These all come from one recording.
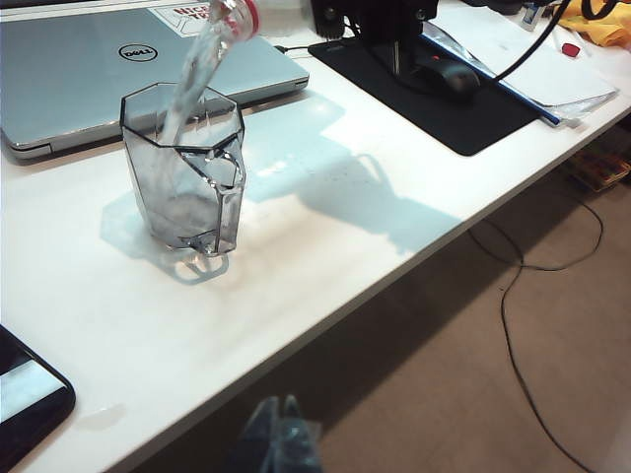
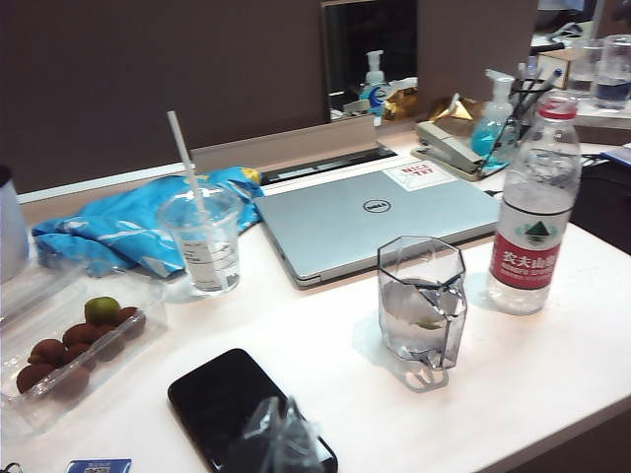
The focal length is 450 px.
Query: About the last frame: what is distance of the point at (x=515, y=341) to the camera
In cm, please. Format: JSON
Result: {"value_cm": 45.3}
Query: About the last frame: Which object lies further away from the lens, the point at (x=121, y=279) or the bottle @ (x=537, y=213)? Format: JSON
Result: {"value": "point at (x=121, y=279)"}
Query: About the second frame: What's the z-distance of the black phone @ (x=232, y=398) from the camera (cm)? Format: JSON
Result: {"value_cm": 40.0}
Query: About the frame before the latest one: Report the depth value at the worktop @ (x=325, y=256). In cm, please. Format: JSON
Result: {"value_cm": 37.5}
